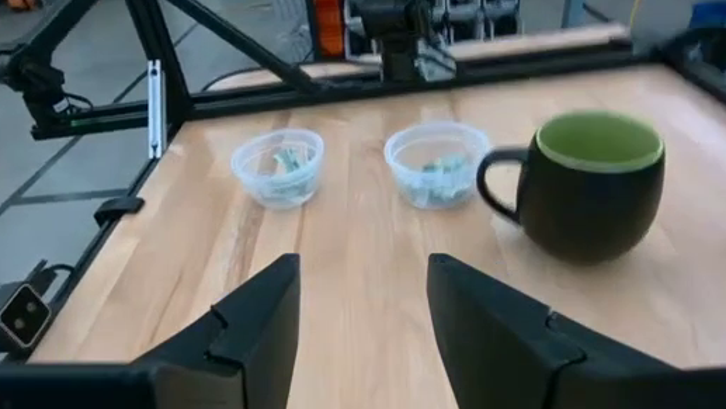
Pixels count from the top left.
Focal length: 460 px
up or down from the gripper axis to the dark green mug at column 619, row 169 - down
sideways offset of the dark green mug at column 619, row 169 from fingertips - right 19.6 cm
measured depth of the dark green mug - 30.9 cm
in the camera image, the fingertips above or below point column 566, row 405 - above
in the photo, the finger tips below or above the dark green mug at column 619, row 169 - below
